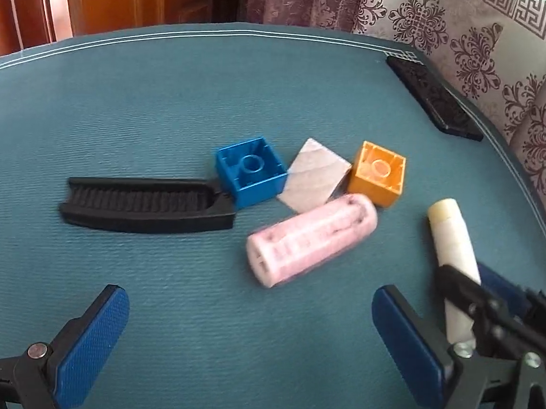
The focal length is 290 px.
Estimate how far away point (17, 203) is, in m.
0.153
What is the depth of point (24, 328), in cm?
11.0
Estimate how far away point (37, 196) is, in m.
0.158
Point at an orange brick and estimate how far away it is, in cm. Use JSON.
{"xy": [379, 169], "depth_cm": 17.2}
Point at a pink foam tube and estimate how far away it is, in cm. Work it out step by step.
Location: (288, 248)
Endpoints: (302, 214), (323, 262)
Span in the image = sqrt((323 - 302)^2 + (262 - 214)^2) = 52 px
True span ≈ 2.6 cm
Distance from the camera = focal length * true span / span in the image = 290 * 2.6 / 52 = 14.5 cm
